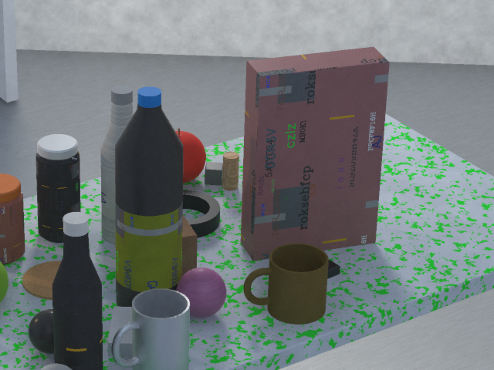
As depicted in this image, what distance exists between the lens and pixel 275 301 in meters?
2.21

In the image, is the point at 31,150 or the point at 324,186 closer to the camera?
the point at 324,186

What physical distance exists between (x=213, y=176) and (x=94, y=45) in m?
2.85

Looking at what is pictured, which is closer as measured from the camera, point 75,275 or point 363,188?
point 75,275

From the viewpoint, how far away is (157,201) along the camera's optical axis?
7.017 ft

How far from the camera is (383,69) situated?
2.28 metres

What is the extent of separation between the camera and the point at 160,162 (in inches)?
83.23

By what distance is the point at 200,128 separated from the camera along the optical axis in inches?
192.10

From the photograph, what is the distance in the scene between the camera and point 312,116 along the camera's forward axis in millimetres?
2281

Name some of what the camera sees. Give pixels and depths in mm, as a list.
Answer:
- cylinder [230,171]: 2527 mm
- bottle [77,301]: 2001 mm

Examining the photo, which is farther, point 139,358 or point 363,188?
point 363,188

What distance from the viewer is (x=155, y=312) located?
6.959 ft

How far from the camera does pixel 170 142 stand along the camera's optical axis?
2.12 m

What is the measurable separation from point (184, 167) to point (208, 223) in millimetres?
137

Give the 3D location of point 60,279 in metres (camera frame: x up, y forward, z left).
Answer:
(-0.113, 2.003, 0.223)

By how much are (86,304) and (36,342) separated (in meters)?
0.14

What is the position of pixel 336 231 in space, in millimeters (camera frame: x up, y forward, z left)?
(-67, 2382, -127)

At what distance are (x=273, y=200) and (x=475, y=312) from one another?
5.935 feet
